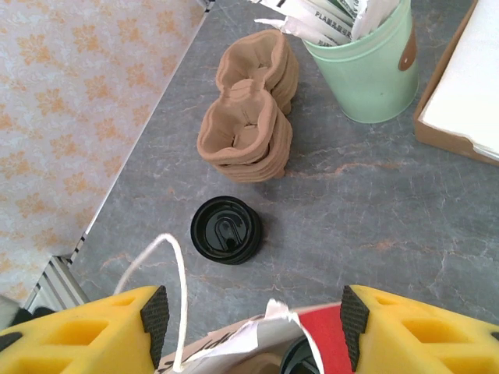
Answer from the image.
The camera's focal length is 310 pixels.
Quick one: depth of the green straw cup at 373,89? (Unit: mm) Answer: That's 344 millimeters.
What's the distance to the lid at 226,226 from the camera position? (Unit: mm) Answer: The lid at 226,226 sits about 425 millimeters away.
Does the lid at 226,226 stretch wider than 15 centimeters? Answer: No.
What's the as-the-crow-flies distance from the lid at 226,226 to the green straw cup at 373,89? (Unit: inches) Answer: I get 10.0 inches.
